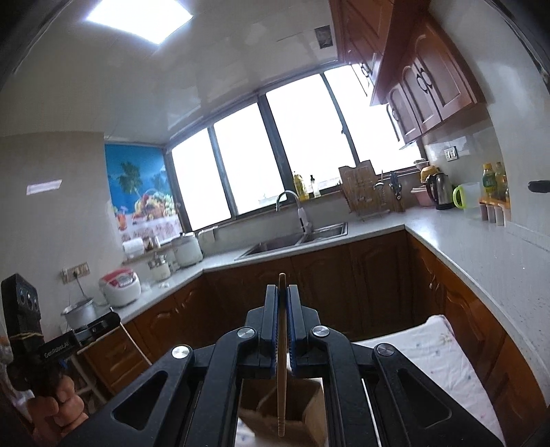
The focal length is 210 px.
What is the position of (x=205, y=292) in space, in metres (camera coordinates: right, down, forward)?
(-0.559, 0.431, 1.502)

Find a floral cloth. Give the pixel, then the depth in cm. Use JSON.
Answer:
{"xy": [437, 358], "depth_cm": 29.5}

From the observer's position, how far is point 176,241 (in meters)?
1.77

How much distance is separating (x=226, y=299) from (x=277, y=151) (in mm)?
1383

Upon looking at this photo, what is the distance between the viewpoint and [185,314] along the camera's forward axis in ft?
4.14

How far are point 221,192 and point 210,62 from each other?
1.34 metres

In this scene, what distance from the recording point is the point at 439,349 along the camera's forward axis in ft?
1.03

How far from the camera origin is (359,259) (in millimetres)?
1162

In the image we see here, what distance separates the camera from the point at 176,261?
5.974ft

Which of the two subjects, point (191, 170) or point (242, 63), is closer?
point (242, 63)

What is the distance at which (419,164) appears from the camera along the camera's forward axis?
1390 millimetres

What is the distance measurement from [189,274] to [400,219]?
58.52 inches

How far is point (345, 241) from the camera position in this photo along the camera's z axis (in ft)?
3.82

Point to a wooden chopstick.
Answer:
(282, 361)

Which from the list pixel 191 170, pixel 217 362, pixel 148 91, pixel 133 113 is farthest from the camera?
pixel 191 170

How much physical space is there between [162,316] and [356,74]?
2.28m

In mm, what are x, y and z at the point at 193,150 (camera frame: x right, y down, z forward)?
(-981, -980, 2167)

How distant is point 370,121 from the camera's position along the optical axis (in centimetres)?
157.2

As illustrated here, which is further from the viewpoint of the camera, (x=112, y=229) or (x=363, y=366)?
(x=112, y=229)
